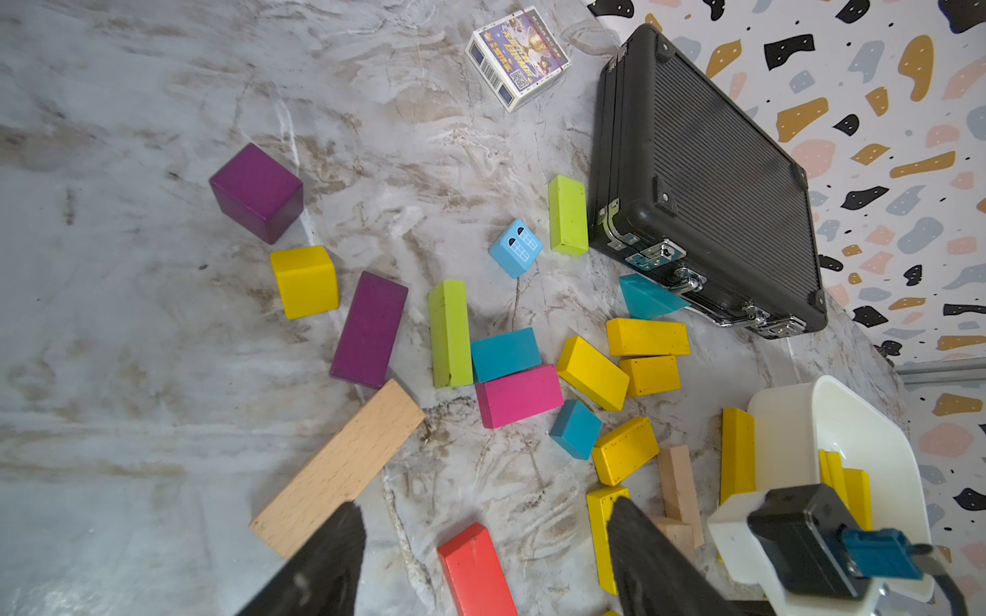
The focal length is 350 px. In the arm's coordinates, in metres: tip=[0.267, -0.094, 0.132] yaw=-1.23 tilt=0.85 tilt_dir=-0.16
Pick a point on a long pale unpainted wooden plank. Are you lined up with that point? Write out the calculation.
Long pale unpainted wooden plank: pixel (342, 469)
Spot straight below the gripper: (384, 464)
Error right in the picture ~ -0.024 m
Error up in the picture ~ 0.000 m
Picture right, in the arm's axes = (cos(yaw), sin(yaw)) = (cos(-1.23), sin(-1.23)) = (0.334, -0.942)
Picture up, in the arm's axes = (-sin(yaw), cos(yaw)) = (0.942, 0.334)
Move = error right * picture right + error up * picture up = -0.024 * (0.334, -0.942) + 0.000 * (0.942, 0.334) = (-0.008, 0.023) m
Goal = tip + move = (0.267, -0.094) + (-0.008, 0.023) = (0.259, -0.071) m
Distance to move = sqrt((-0.008)**2 + 0.023**2) = 0.024 m
Lined up (within 0.02 m)? 0.024 >= 0.02, so no
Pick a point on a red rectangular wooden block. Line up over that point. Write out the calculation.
Red rectangular wooden block: pixel (475, 571)
Spot straight below the gripper: (384, 464)
Error right in the picture ~ 0.051 m
Error up in the picture ~ -0.055 m
Picture right, in the arm's axes = (cos(yaw), sin(yaw)) = (cos(-1.23), sin(-1.23)) = (0.334, -0.942)
Picture up, in the arm's axes = (-sin(yaw), cos(yaw)) = (0.942, 0.334)
Move = error right * picture right + error up * picture up = 0.051 * (0.334, -0.942) + (-0.055) * (0.942, 0.334) = (-0.035, -0.066) m
Goal = tip + move = (0.267, -0.094) + (-0.035, -0.066) = (0.232, -0.160) m
Distance to move = sqrt((-0.035)**2 + (-0.066)**2) = 0.075 m
Lined up to begin with (within 0.02 m)? 0.075 >= 0.02, so no
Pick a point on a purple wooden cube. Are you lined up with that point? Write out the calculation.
Purple wooden cube: pixel (256, 191)
Spot straight below the gripper: (384, 464)
Error right in the picture ~ -0.078 m
Error up in the picture ~ 0.125 m
Picture right, in the arm's axes = (cos(yaw), sin(yaw)) = (cos(-1.23), sin(-1.23)) = (0.334, -0.942)
Picture up, in the arm's axes = (-sin(yaw), cos(yaw)) = (0.942, 0.334)
Move = error right * picture right + error up * picture up = -0.078 * (0.334, -0.942) + 0.125 * (0.942, 0.334) = (0.092, 0.115) m
Goal = tip + move = (0.267, -0.094) + (0.092, 0.115) = (0.359, 0.021) m
Distance to move = sqrt(0.092**2 + 0.115**2) = 0.147 m
Lined up (within 0.02 m)? 0.147 >= 0.02, so no
